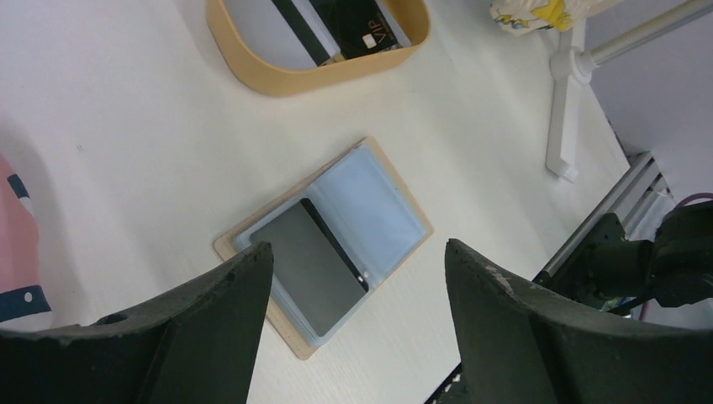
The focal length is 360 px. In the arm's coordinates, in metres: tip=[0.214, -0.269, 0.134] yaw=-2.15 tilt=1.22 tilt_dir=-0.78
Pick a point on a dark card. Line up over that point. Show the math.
Dark card: pixel (352, 17)
Where the gripper would land: (274, 274)
Offset right in the picture: about 0.041 m
Offset up in the picture: about 0.207 m
Picture right, in the arm's axes = (cos(yaw), sin(yaw)) = (cos(-2.15), sin(-2.15)) = (-0.547, -0.837)
Picture up, in the arm's axes = (-sin(yaw), cos(yaw)) = (0.837, -0.547)
Move = offset right * picture right + offset up * picture up = 0.041 * (-0.547, -0.837) + 0.207 * (0.837, -0.547) = (0.151, -0.148) m
Goal = tip + move = (0.214, -0.269) + (0.151, -0.148) = (0.365, -0.417) m
Distance to move = sqrt(0.151^2 + (-0.148)^2) = 0.211 m
Lined up before the move (within 0.02 m)? 0.211 >= 0.02, so no
